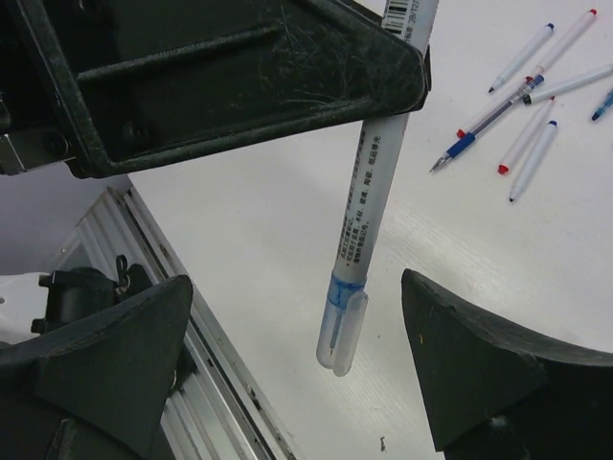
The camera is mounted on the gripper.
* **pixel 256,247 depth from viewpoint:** 46.4 centimetres
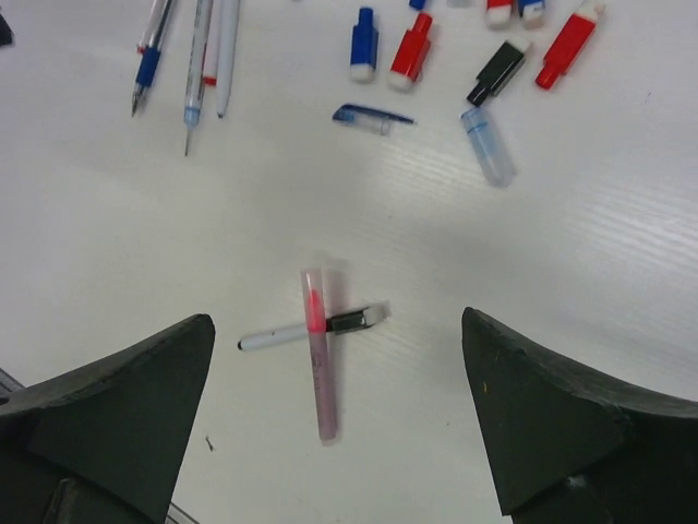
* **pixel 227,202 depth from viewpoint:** 30.7 centimetres
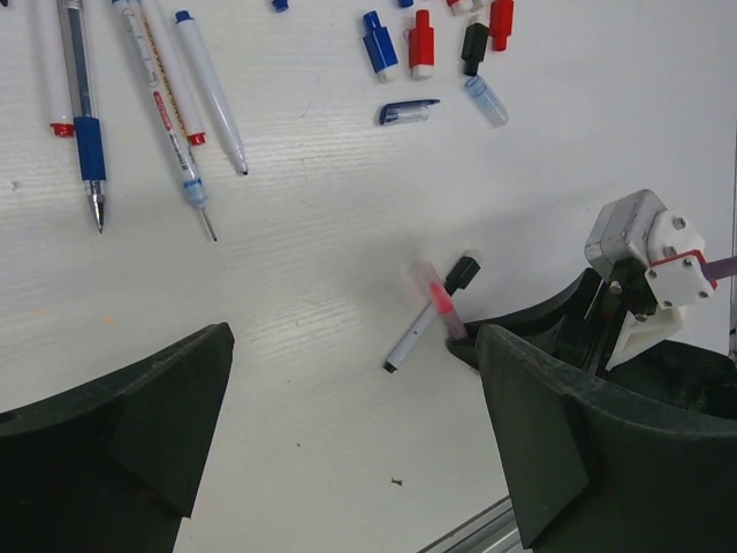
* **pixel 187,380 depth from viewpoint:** 11.6 centimetres
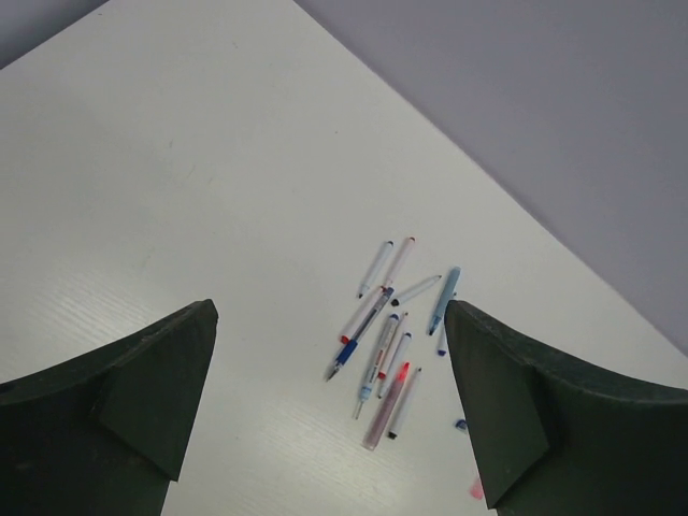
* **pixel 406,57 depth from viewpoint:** 58.0 centimetres
